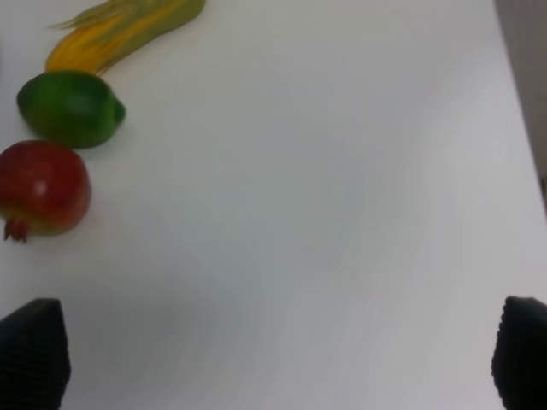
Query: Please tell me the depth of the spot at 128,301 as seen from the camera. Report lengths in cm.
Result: 39 centimetres.
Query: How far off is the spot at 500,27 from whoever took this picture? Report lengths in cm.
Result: 49 centimetres.
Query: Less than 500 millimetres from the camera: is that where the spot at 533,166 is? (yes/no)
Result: Yes.
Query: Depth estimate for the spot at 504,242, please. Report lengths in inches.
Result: 15 inches.
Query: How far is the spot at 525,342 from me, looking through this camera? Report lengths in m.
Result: 0.11 metres.
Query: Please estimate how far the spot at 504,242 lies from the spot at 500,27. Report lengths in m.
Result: 0.22 metres.
